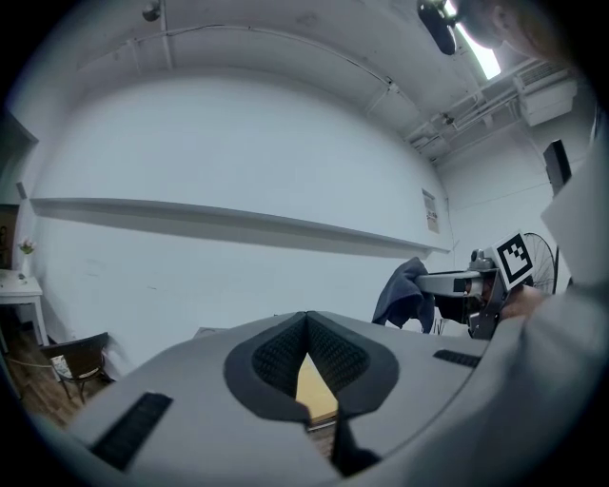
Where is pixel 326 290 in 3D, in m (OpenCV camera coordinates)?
(0.161, 0.346, 1.011)

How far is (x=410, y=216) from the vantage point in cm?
129.3

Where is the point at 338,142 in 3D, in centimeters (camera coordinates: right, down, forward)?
(28.2, -85.9, 104.9)

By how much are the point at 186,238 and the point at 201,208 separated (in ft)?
0.70

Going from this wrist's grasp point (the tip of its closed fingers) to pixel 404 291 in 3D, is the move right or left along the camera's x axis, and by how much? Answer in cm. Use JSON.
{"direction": "right", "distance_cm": 14.1}

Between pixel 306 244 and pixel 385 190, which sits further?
pixel 385 190

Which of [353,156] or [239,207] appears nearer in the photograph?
[239,207]

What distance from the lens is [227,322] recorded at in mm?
753

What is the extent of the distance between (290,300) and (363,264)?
0.68 meters

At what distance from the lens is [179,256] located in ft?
2.27

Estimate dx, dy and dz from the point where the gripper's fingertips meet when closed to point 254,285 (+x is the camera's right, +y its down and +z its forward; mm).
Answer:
(-319, 210, 730)

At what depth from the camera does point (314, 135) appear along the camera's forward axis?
965 mm

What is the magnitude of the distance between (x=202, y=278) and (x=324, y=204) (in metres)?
0.88

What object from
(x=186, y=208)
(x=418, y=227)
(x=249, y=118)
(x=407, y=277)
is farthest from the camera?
(x=418, y=227)

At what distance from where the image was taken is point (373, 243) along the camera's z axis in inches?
48.45

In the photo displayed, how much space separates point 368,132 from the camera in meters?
1.27

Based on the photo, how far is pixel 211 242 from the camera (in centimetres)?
77.4

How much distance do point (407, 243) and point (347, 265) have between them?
2.516 ft

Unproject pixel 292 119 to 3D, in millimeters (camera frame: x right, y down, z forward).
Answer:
(-96, -975, 914)

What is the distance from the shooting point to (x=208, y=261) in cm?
75.7

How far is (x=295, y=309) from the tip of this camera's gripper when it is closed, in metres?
0.90

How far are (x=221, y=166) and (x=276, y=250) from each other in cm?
60.8

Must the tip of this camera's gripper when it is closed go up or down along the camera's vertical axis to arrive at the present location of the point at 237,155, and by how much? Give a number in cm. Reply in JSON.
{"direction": "up", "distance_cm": 58.2}

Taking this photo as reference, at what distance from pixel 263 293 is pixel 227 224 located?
0.48 metres

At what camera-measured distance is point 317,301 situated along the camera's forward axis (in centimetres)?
97.6

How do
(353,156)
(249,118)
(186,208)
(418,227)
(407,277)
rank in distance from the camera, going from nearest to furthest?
1. (407,277)
2. (186,208)
3. (249,118)
4. (353,156)
5. (418,227)
